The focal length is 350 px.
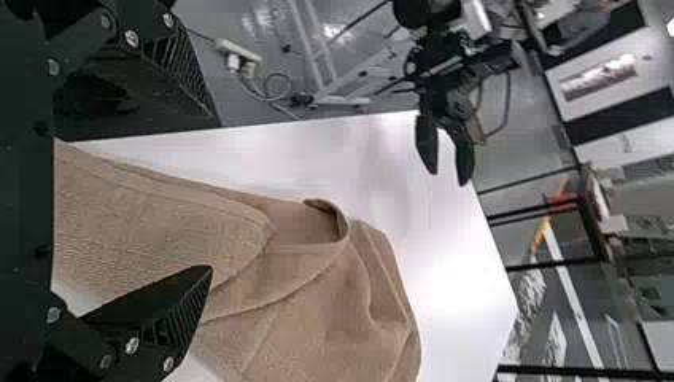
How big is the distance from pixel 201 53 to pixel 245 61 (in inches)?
7.80

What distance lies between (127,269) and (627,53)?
35.291ft

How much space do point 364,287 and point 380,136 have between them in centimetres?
31.6

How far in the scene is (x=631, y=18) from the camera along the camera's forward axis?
7816mm

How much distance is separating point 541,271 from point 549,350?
3.114ft

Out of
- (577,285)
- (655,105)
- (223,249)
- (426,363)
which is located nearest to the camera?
(223,249)

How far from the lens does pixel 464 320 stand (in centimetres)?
70.0

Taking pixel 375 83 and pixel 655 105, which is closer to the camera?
pixel 375 83

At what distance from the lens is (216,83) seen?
54.96 inches

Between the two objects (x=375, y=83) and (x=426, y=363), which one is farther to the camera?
(x=375, y=83)

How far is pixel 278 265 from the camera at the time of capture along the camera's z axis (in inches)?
14.98

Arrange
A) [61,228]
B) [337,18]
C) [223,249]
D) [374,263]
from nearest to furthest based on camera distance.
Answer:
[61,228]
[223,249]
[374,263]
[337,18]

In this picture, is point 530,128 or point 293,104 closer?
point 293,104

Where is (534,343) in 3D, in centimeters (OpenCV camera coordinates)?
(186.5, 148.4, 331.1)

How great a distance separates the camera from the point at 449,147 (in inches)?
35.67

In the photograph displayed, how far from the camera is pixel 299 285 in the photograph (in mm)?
377

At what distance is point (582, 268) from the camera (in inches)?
243.90

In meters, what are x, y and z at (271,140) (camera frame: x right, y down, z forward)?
(-0.094, -0.064, 0.455)

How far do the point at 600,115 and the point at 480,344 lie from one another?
10.101 m

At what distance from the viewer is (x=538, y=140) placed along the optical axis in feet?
20.560

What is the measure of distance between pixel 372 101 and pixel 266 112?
38.00 inches

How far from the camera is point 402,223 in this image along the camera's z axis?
63.3 cm

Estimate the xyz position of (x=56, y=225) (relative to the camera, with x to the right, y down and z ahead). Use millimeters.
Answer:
(-219, 27, 261)
